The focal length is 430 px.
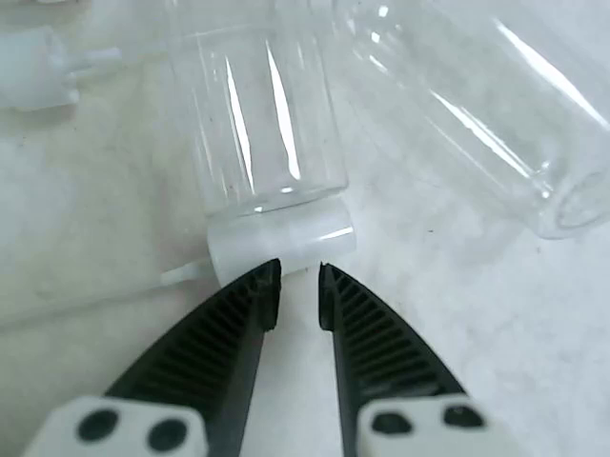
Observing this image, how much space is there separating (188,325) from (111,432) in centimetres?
3.5

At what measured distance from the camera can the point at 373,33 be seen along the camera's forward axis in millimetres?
170

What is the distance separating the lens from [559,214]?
17.4cm

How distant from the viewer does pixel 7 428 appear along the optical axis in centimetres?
14.7

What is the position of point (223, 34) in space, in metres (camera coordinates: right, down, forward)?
(-0.033, -0.072, 0.159)

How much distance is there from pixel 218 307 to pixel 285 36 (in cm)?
10.5

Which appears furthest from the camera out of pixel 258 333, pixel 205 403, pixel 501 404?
pixel 501 404

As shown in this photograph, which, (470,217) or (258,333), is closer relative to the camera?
(258,333)

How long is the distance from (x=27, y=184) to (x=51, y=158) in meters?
0.012

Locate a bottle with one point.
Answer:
[262, 125]

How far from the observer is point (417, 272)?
6.59 inches

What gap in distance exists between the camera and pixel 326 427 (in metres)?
0.159

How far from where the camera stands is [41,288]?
15.1 cm

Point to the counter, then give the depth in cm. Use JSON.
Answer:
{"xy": [477, 314], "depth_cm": 16.9}

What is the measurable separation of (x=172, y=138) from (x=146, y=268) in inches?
1.89

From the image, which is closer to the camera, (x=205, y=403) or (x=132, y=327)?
(x=205, y=403)

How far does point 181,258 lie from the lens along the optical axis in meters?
0.155

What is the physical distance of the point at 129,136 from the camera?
0.156 metres

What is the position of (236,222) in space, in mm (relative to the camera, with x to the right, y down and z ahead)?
(-26, -2, 148)
